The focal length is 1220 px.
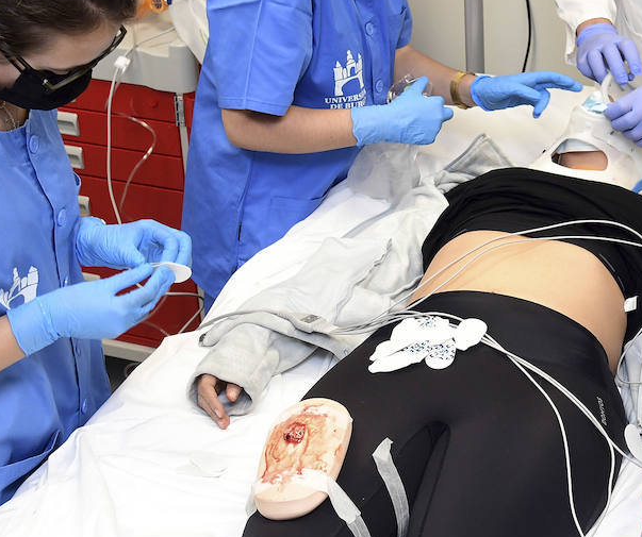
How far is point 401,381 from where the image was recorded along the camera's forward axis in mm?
1525

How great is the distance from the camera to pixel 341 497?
1.40 metres

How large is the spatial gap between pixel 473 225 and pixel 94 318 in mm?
650

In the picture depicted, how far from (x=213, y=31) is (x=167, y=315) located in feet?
3.36

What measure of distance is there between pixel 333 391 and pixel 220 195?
2.47 ft

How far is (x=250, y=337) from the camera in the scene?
5.66ft

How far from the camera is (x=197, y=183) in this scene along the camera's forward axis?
2.25 m

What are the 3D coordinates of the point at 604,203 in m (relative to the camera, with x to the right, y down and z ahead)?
(0.44, -0.10, 1.87)

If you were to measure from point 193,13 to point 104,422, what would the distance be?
127 centimetres

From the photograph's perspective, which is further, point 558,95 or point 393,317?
point 558,95

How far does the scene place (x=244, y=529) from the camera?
144cm

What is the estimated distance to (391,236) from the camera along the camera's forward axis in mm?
2019

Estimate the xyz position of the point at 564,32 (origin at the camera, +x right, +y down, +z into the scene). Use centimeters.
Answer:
(61, -59, 298)

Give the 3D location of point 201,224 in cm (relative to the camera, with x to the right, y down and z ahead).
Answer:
(-22, -8, 228)

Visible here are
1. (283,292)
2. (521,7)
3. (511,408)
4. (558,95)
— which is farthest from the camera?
(521,7)

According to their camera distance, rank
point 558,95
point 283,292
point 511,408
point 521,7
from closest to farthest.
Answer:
1. point 511,408
2. point 283,292
3. point 558,95
4. point 521,7

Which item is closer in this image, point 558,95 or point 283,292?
point 283,292

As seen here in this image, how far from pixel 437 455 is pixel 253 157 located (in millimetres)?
852

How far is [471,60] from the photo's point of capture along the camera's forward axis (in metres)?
2.48

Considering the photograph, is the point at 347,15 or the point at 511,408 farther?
the point at 347,15

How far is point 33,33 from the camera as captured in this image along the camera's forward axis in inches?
54.2

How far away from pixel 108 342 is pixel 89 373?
126 cm

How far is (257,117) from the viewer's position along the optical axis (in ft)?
6.76
